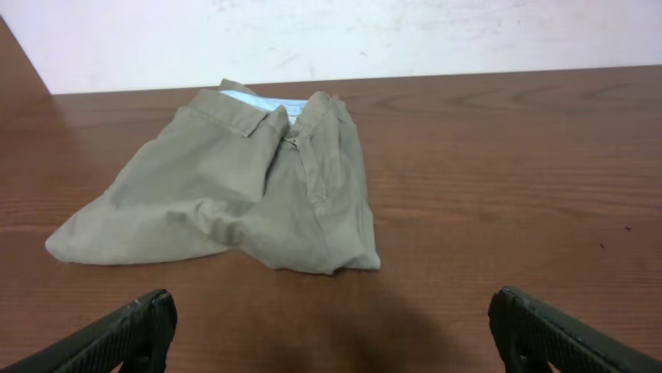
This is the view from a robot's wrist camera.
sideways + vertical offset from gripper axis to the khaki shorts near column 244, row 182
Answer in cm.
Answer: 8.7 to the left and 6.9 down
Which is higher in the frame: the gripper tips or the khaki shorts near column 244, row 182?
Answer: the khaki shorts near column 244, row 182
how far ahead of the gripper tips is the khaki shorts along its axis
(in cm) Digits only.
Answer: 22.7
